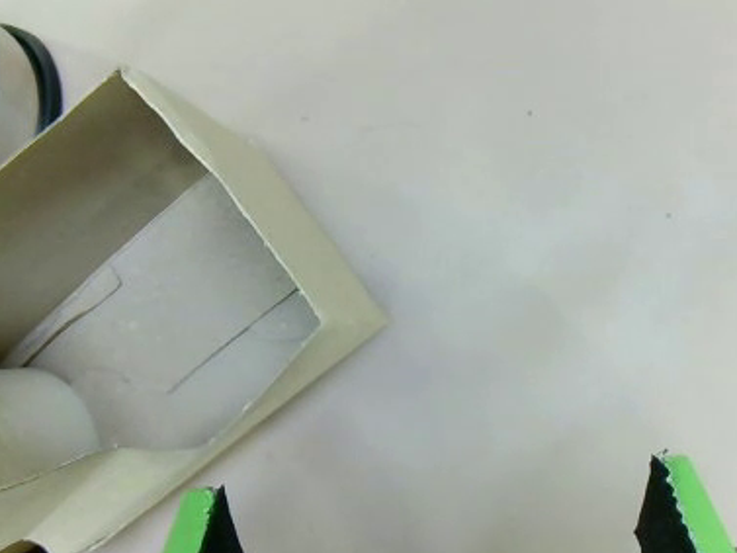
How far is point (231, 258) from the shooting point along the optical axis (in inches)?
10.03

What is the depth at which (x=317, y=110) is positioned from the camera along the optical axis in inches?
10.04

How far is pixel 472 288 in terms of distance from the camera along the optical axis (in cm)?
23.8

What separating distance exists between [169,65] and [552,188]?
0.512 ft

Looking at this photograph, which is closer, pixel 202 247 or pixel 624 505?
pixel 624 505

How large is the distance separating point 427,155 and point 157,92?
108mm

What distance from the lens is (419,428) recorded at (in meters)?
0.236

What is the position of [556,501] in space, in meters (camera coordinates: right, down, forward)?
(0.063, 0.076, 0.225)

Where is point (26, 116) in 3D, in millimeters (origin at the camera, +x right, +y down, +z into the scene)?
(-126, -60, 236)

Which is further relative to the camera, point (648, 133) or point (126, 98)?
point (648, 133)

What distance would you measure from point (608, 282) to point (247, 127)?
0.465ft

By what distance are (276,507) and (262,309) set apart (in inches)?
2.79

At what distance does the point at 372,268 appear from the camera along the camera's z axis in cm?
24.5

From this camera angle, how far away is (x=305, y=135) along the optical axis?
0.255m

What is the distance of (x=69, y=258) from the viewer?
239 millimetres

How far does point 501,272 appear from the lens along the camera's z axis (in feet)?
0.777

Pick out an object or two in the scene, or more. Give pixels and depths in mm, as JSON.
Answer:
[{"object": "carrier", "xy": [67, 342], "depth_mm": 264}]

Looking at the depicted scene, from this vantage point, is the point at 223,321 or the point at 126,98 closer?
the point at 126,98
